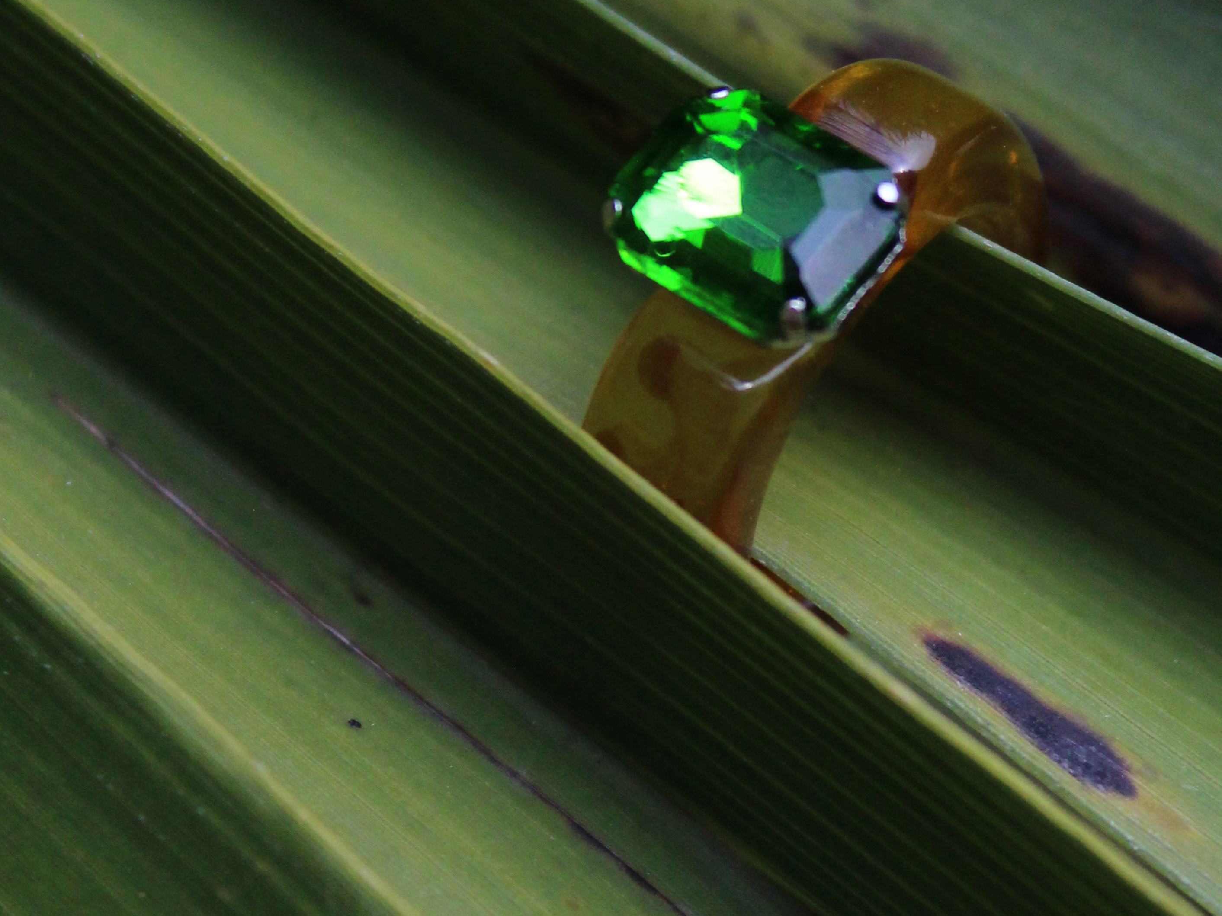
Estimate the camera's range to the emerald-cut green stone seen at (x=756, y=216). 9.9 centimetres
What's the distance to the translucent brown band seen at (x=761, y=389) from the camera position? 10.1 centimetres
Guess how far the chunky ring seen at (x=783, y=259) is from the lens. 9.8 centimetres
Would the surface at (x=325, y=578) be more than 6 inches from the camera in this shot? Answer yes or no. no
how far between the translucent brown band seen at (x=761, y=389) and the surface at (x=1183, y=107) 2.6 centimetres
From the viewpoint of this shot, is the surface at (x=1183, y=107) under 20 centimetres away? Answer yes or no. yes
